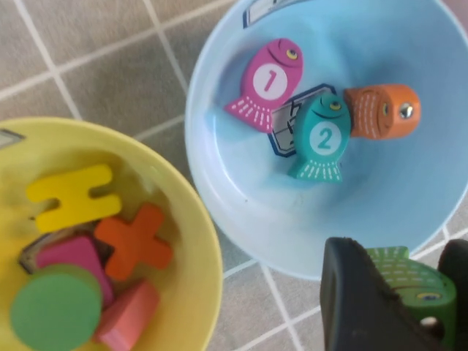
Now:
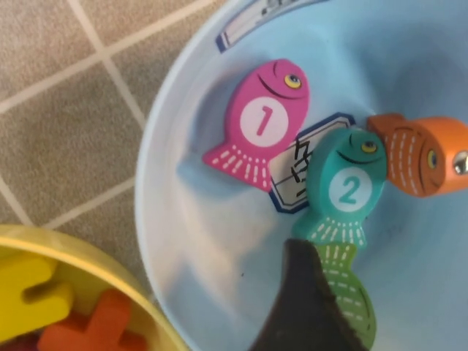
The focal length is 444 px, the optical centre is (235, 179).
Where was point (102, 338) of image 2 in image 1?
[143, 231]
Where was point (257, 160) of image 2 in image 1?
[263, 109]
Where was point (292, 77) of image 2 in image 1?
[291, 51]
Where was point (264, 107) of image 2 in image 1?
[270, 71]
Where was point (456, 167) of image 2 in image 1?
[401, 114]
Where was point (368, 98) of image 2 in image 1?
[346, 75]
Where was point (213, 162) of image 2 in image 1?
[232, 108]
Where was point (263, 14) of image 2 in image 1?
[274, 3]
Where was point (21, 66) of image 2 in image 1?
[101, 31]
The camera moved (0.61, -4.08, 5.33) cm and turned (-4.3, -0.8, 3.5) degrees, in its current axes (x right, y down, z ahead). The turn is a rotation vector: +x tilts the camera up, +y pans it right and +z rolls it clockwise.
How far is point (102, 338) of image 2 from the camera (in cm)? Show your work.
In image 1: (143, 231)
Lens distortion: small
Corrected for the turn = (143, 231) rotated by (4.3, 0.8, -3.5) degrees = (152, 203)
Disparity in y = 203 - 338 = -135 px
Pixels from centre = 203 - 179 = 24 px
Depth = (focal length * move down - pixels from centre * move ahead) / disparity = (444 * (-4.08) - 24 * 5.33) / (-135) = (-1811.52 - 127.92) / (-135) = -1939.44 / (-135) = 14.4 cm
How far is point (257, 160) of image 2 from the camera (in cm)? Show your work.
In image 1: (263, 109)
Lens distortion: small
Corrected for the turn = (263, 109) rotated by (4.3, 0.8, -3.5) degrees = (264, 73)
Disparity in y = 73 - 160 = -87 px
Pixels from centre = 73 - 179 = -106 px
Depth = (focal length * move down - pixels from centre * move ahead) / disparity = (444 * (-4.08) - (-106) * 5.33) / (-87) = (-1811.52 - (-564.98)) / (-87) = -1246.54 / (-87) = 14.3 cm
